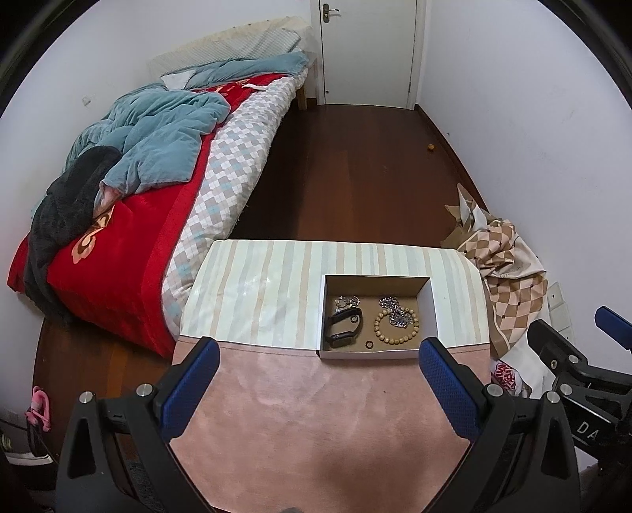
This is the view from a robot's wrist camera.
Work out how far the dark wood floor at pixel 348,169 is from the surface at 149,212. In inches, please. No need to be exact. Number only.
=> 44
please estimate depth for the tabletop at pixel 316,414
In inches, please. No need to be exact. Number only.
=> 13
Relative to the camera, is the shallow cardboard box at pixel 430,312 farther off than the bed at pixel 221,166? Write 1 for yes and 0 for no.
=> 0
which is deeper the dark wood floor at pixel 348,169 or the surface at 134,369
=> dark wood floor at pixel 348,169
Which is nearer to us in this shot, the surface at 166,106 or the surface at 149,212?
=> surface at 149,212
